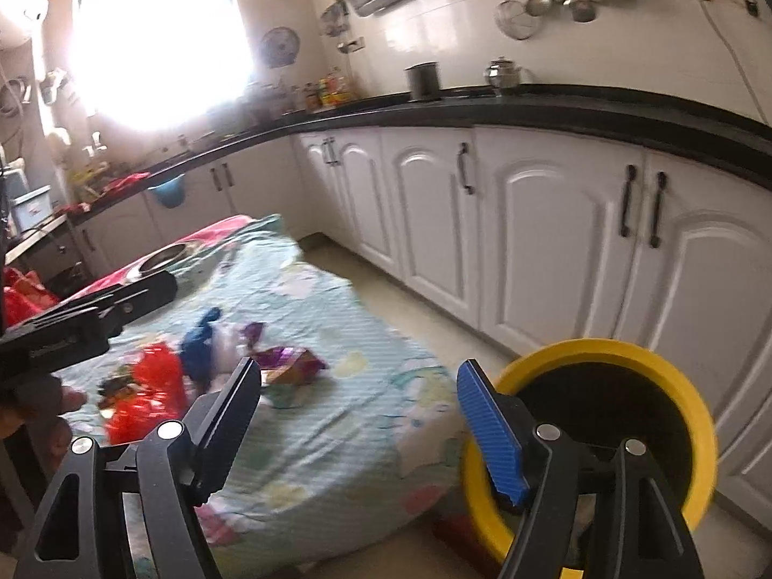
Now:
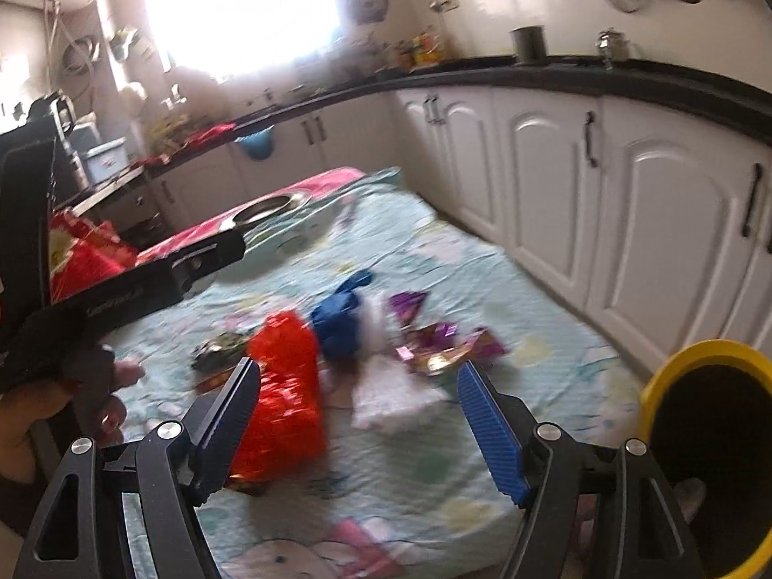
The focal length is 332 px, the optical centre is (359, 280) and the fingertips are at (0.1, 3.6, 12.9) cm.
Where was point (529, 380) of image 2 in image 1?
[345, 389]
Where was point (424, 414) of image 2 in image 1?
[255, 418]
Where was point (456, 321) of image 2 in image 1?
[293, 344]
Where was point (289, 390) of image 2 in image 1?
[157, 400]
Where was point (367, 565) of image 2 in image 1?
[213, 533]
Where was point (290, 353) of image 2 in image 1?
[160, 374]
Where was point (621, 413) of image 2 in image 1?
[431, 414]
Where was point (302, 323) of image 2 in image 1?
[170, 351]
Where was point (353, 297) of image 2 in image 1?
[208, 329]
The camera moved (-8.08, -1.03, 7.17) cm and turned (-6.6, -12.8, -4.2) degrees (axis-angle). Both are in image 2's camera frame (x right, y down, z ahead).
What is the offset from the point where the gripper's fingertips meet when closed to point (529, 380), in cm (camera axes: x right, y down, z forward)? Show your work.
Match in image 1: (345, 389)
Lens distortion: too large to triangulate
Depth ≈ 21.4 cm
Right of the camera ≈ 12.6 cm
Down from the camera ≈ 7.4 cm
Offset = (right, down, depth) − fingertips = (12.6, 7.4, 21.4) − (0.1, 3.6, 12.9) = (12.5, 3.8, 8.5) cm
Between the fingers? no
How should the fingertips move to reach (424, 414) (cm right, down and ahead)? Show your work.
Match in image 1: (255, 418)
Lens distortion: too large to triangulate
Depth ≈ 20.1 cm
Right of the camera ≈ 4.3 cm
Down from the camera ≈ 8.7 cm
Offset = (right, down, depth) − fingertips = (4.3, 8.7, 20.1) − (0.1, 3.6, 12.9) = (4.2, 5.1, 7.2) cm
Between the fingers? no
